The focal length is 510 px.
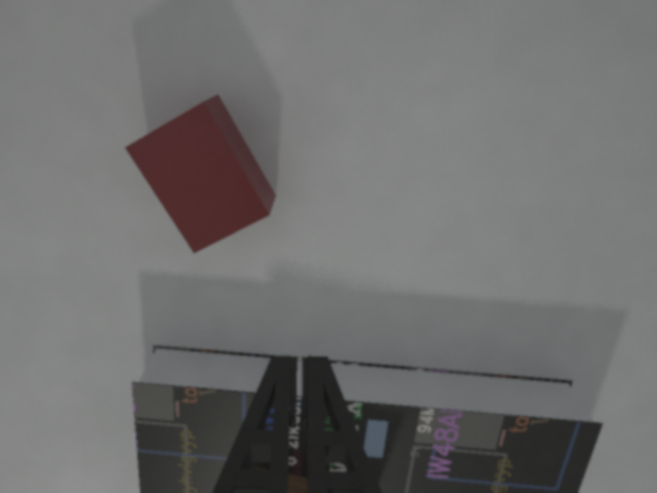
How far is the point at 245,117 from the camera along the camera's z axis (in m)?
0.21

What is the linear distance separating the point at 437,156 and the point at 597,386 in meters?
0.14

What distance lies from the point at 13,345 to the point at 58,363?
2.4 cm

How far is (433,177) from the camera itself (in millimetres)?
217

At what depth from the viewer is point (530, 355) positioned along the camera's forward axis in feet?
0.82

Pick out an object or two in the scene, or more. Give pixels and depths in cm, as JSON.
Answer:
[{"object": "block", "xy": [204, 174], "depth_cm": 18.9}]

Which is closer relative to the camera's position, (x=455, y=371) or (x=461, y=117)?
(x=461, y=117)

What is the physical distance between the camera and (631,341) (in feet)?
0.81

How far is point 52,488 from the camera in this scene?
0.28m

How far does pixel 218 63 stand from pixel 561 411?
0.683 ft

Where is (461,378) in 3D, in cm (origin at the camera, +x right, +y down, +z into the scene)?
(6.3, 6.3, 24.9)

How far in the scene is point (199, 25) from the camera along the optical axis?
194 mm

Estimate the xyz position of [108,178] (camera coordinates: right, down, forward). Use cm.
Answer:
(-9.5, -2.9, 21.7)

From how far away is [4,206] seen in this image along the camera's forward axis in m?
0.22

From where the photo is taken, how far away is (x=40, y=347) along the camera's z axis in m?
0.25

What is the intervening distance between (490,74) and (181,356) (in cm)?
18.3
